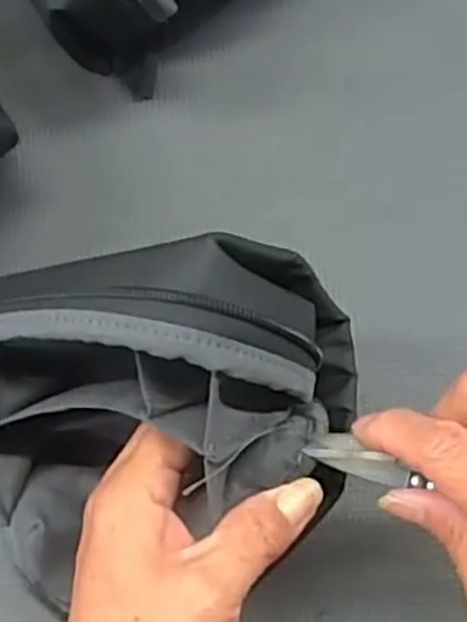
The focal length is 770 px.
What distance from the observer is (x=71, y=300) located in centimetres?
25.1

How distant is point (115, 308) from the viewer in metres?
0.242

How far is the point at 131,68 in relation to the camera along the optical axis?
396 millimetres

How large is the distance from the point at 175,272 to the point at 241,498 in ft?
0.269

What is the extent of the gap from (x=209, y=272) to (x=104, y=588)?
0.342ft

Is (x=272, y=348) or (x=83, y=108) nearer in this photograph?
(x=272, y=348)

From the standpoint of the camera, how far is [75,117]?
0.404 metres

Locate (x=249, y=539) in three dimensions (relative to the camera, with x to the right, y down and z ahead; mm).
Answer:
(4, 72, 251)

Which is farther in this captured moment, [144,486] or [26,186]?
[26,186]

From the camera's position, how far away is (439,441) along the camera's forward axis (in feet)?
0.746

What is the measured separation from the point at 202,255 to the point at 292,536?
0.098 m

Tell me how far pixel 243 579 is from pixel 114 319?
3.51 inches

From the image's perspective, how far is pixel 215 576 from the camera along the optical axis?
238 millimetres

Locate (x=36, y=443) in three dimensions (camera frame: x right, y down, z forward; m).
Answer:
(-0.088, 0.059, 0.341)

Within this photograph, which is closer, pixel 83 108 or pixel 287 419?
pixel 287 419

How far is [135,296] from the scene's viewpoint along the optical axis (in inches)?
9.51

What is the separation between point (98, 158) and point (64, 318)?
180mm

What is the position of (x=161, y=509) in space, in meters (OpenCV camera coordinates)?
(-0.024, 0.064, 0.254)

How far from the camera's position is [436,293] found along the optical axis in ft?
1.545

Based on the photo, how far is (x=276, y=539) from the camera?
0.256m

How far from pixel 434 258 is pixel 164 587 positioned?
290mm
